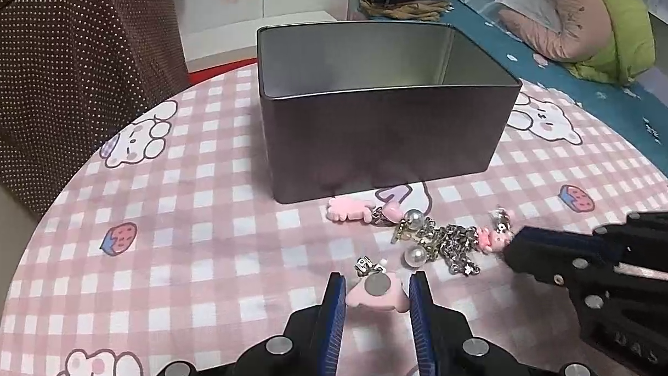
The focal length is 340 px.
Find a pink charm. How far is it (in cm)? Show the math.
Pixel: (340, 207)
Edges: (327, 208), (372, 211)
Apparent span = sqrt((372 - 327)^2 + (211 - 208)^2) = 45 px
True span ≈ 2.5 cm
Depth = focal length * true span / apparent span = 340 * 2.5 / 45 = 18.9 cm
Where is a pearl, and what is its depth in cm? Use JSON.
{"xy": [416, 257], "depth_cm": 17.3}
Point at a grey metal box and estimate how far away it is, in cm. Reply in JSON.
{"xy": [364, 103], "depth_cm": 15.3}
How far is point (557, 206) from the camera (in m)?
0.213
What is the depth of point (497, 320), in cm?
15.4
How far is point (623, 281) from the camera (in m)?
0.106
